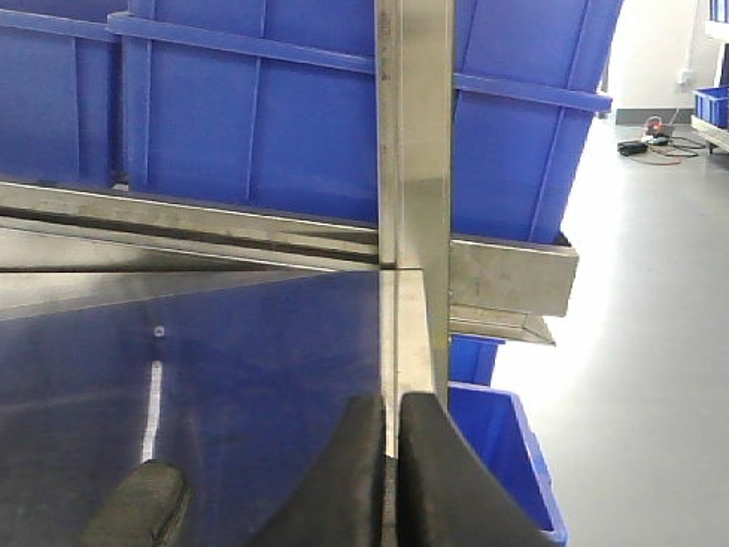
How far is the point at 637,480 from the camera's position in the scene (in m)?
1.593

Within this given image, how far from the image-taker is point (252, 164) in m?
0.723

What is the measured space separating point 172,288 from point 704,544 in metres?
1.239

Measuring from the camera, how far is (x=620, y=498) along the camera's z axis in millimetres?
1541

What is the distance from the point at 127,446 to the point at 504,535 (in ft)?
1.243

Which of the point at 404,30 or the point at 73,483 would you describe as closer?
the point at 73,483

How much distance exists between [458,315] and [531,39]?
0.892ft

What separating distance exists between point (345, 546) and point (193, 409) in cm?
39.3

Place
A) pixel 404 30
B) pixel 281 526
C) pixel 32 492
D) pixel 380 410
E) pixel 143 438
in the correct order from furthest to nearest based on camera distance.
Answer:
pixel 404 30, pixel 143 438, pixel 32 492, pixel 380 410, pixel 281 526

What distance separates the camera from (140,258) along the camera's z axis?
2.185ft

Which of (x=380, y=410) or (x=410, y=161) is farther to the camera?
(x=410, y=161)

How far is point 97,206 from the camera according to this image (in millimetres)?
692

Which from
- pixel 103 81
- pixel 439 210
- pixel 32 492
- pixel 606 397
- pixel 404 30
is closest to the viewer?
pixel 32 492

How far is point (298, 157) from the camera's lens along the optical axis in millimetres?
716

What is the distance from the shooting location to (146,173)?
731 millimetres

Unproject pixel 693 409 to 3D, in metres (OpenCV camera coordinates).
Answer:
(0.822, 0.339, 1.828)

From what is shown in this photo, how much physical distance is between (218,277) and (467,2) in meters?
0.329

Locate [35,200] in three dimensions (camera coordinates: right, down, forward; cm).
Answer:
(-30.2, -6.7, 69.0)

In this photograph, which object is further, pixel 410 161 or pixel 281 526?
pixel 410 161

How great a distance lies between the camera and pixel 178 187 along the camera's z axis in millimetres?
734

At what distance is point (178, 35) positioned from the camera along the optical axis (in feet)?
2.161

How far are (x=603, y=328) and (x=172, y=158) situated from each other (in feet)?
5.901

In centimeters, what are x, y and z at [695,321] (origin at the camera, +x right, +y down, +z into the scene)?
(102.4, 14.8, 226.0)
